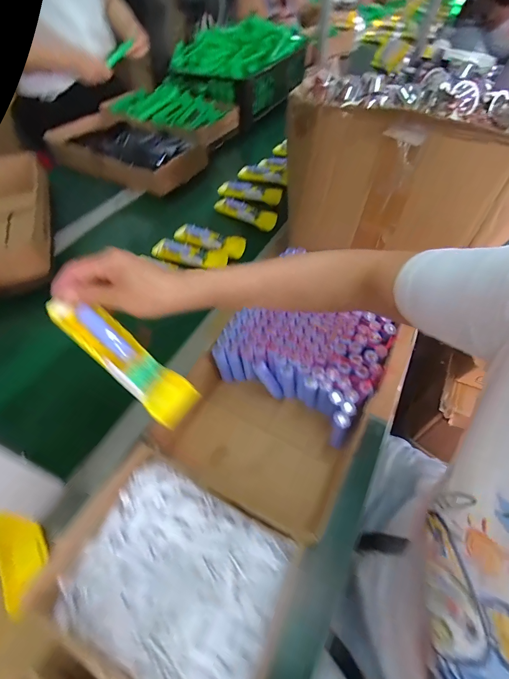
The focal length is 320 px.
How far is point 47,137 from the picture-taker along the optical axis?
0.855 meters

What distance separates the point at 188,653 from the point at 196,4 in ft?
6.455

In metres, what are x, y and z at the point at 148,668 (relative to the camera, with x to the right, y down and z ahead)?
(-0.096, 0.297, 0.289)

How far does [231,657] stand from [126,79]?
140.9 cm

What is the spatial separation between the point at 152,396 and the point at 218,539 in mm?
171

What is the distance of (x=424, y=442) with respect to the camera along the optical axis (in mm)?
838

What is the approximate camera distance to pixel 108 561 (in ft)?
1.104

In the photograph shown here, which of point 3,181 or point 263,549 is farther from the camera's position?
point 3,181

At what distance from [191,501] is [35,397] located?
2.216 ft

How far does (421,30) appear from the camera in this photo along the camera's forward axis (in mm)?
1430

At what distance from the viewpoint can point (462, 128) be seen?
382mm

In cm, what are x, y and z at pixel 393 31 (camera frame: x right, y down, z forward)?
(60.8, -135.1, 140.3)

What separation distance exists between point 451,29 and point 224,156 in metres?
1.246

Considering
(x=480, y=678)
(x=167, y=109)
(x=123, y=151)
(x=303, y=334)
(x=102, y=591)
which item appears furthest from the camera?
(x=167, y=109)

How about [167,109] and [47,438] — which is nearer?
[47,438]

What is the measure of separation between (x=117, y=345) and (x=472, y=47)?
1.588m

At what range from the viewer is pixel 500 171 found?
40.4cm

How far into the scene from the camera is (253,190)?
77.9 centimetres

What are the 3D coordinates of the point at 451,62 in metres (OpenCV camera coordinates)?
(0.669, -0.938, 1.085)

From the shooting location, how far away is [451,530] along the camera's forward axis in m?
0.227

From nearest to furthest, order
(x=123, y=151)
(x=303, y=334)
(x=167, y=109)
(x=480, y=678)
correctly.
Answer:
(x=480, y=678)
(x=303, y=334)
(x=123, y=151)
(x=167, y=109)

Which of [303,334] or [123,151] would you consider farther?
[123,151]

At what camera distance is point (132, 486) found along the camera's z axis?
1.199ft
